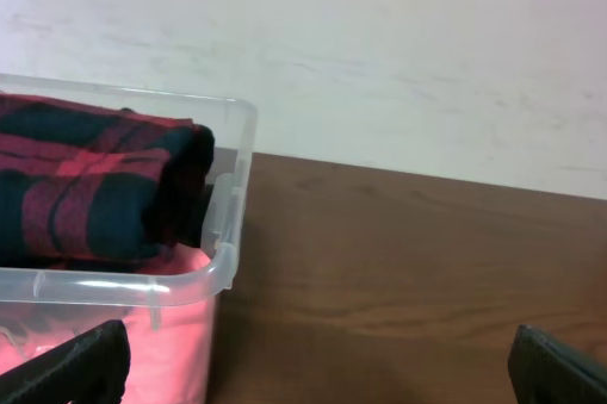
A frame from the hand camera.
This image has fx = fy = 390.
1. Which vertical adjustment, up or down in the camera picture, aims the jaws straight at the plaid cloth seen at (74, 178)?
up
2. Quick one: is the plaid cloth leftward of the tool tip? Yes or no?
yes
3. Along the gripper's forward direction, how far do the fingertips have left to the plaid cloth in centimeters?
9.2 centimeters
